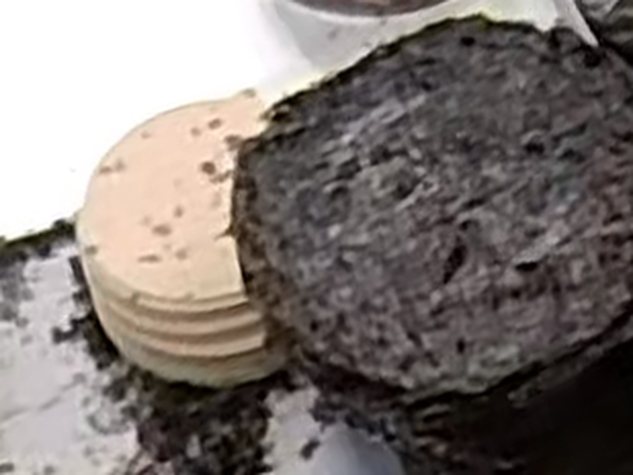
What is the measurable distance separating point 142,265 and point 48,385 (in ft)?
0.295

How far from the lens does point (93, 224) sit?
2.688 feet

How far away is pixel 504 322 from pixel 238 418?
0.211 metres

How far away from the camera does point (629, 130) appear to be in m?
0.677

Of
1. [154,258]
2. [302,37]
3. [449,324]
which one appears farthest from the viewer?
[302,37]

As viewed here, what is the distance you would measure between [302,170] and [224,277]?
0.349 feet

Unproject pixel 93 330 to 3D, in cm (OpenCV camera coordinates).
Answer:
(-12.2, 5.2, 84.7)

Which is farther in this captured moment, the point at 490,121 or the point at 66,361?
the point at 66,361

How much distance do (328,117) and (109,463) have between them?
0.219 metres

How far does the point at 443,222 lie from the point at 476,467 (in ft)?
0.381

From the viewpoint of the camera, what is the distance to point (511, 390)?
0.622 metres

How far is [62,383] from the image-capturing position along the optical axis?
82.8 centimetres

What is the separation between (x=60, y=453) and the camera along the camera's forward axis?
79.6 cm

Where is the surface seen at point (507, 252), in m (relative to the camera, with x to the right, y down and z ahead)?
(0.084, 0.007, 0.653)

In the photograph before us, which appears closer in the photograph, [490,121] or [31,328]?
[490,121]

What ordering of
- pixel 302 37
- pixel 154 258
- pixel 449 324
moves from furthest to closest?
pixel 302 37
pixel 154 258
pixel 449 324

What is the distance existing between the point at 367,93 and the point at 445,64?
4.0cm

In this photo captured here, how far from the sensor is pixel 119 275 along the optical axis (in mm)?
797

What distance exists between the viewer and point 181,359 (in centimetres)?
80.2

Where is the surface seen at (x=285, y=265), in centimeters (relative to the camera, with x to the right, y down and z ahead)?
(-1.3, 1.2, 67.2)

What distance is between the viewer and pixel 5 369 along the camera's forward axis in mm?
835

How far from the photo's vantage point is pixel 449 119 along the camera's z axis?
2.288ft
